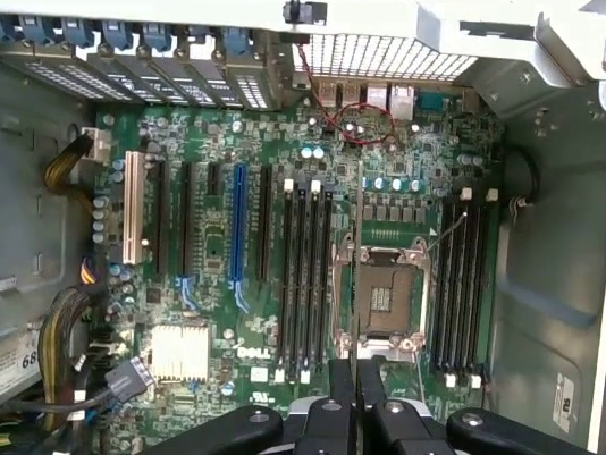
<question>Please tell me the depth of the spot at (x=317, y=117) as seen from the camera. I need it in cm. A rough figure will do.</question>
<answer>35</answer>
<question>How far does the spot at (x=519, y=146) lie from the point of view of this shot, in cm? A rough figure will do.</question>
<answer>33</answer>
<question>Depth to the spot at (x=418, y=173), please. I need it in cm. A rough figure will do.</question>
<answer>35</answer>
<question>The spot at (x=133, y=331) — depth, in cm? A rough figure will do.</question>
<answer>36</answer>
